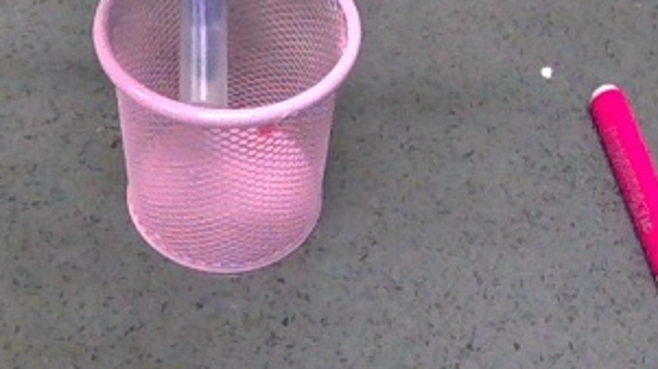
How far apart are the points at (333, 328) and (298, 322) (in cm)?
1.4
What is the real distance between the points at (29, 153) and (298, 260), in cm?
13.0
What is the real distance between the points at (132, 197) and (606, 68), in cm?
23.9
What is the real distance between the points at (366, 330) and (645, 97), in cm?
19.0
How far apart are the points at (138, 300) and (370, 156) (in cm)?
12.3
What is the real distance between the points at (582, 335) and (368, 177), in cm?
10.4
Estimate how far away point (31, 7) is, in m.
0.44
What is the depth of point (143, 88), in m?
0.28
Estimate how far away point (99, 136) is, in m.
0.38
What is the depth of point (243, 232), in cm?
32.5
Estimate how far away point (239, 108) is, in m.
0.27
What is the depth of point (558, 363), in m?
0.32
